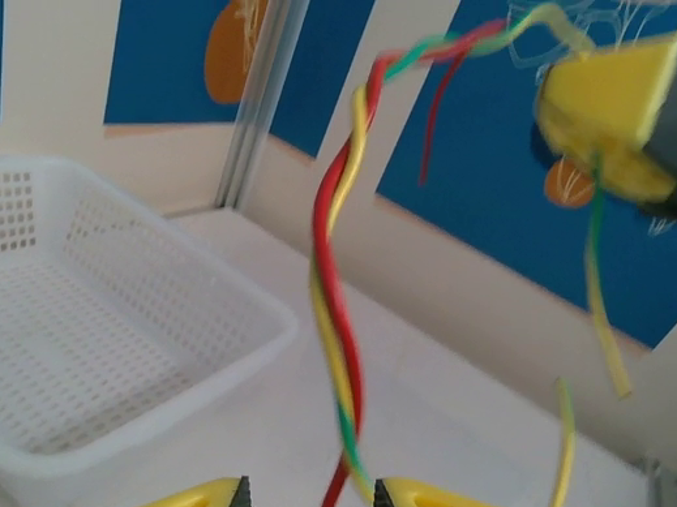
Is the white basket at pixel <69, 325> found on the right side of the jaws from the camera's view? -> no
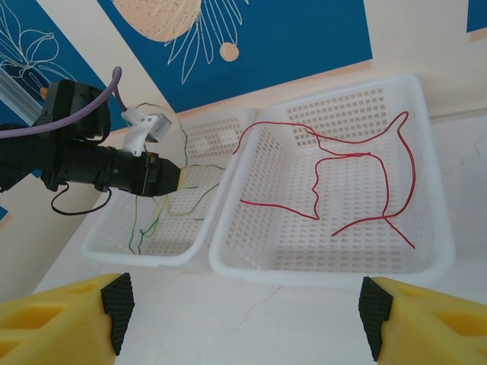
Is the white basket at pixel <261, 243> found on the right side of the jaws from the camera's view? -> yes
